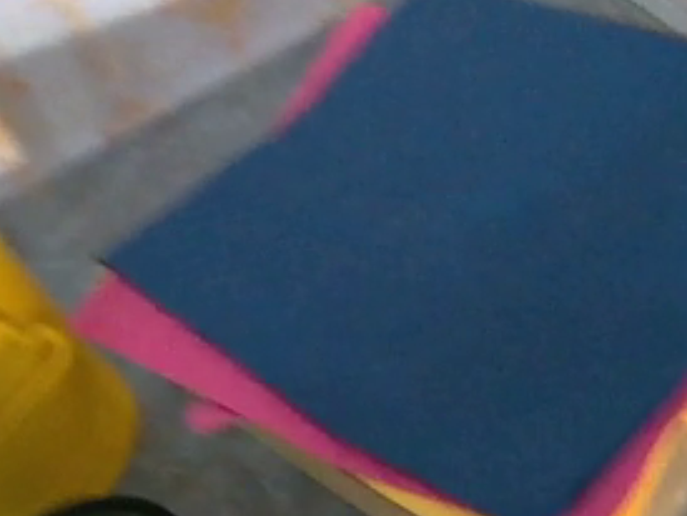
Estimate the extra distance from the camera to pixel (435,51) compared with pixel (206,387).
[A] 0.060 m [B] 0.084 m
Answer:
B
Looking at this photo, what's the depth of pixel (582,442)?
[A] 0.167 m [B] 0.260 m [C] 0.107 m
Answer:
B
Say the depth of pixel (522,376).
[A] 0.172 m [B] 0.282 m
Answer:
B
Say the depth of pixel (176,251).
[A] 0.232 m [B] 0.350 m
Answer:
B
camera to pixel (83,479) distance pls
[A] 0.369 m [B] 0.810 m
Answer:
A
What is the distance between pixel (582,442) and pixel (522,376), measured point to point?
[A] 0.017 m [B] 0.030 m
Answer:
B
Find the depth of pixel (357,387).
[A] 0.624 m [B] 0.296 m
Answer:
B
